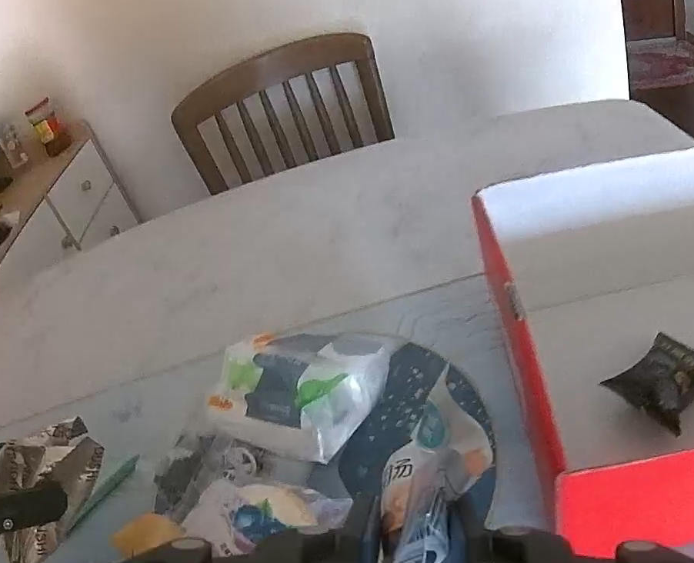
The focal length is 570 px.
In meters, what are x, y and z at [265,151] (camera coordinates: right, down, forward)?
(-0.192, -0.303, 1.295)

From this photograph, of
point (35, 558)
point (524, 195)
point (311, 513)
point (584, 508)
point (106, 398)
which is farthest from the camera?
point (106, 398)

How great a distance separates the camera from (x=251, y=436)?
1.250 ft

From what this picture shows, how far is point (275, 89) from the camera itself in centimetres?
123.5

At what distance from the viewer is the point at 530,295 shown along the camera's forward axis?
392 millimetres

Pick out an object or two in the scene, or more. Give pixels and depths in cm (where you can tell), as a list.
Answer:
- green stick [111,484]: 40.3 cm
- dark packet [662,379]: 28.5 cm
- white snack pouch [417,523]: 11.4 cm
- white tissue pack [296,388]: 36.2 cm
- blueberry label [258,514]: 29.2 cm
- yellow toy [144,531]

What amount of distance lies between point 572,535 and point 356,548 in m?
0.170

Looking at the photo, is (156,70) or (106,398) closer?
(106,398)

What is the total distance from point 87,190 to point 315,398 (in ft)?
3.510

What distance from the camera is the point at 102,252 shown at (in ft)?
2.412

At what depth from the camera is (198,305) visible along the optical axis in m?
0.553

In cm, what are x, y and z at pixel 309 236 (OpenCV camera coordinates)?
(-3.8, -4.6, 57.9)

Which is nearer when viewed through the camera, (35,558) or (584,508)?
(584,508)

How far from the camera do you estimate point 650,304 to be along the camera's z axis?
0.370 meters

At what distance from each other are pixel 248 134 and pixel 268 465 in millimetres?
1015

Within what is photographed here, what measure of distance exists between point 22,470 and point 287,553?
0.231m

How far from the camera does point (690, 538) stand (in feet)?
0.753

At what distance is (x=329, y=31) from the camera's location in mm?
1202
